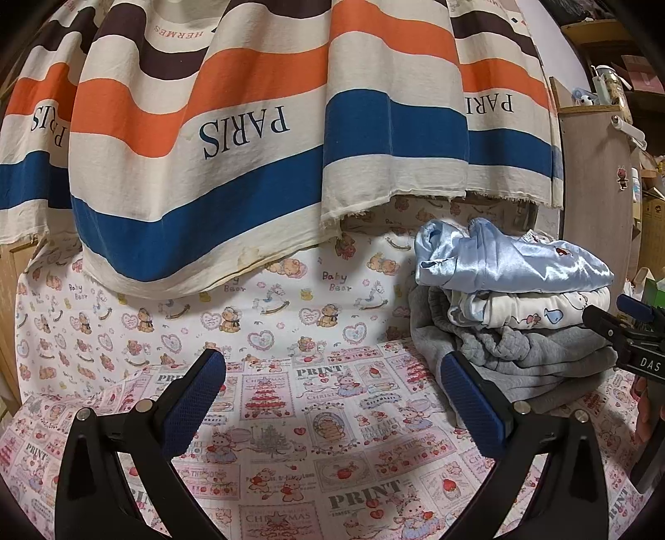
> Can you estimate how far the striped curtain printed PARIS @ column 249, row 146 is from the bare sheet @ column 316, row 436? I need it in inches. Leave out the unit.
11.3
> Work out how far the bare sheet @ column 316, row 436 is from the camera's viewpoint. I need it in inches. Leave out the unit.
7.4
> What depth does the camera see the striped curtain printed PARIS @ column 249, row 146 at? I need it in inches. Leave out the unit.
9.2
